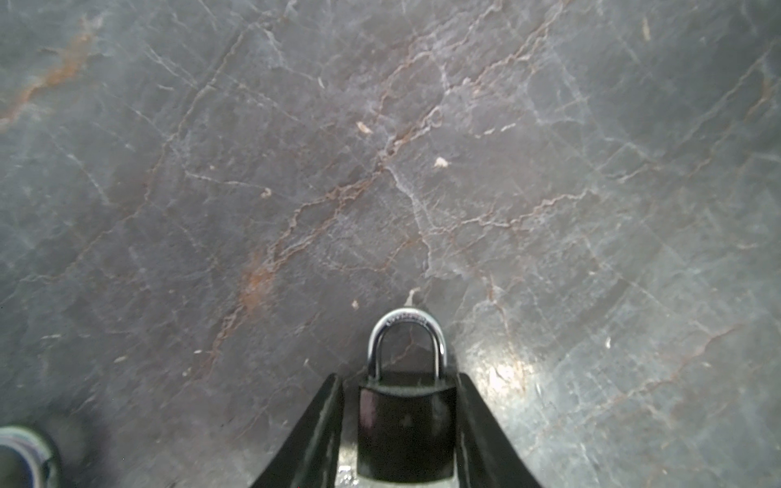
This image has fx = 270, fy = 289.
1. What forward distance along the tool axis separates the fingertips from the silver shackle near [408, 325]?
0.013 metres
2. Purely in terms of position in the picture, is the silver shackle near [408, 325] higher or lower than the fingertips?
Higher
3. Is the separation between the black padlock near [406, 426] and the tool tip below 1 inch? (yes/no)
Yes
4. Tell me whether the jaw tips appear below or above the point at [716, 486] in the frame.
Above
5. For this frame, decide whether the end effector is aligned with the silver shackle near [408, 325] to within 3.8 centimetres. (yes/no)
Yes
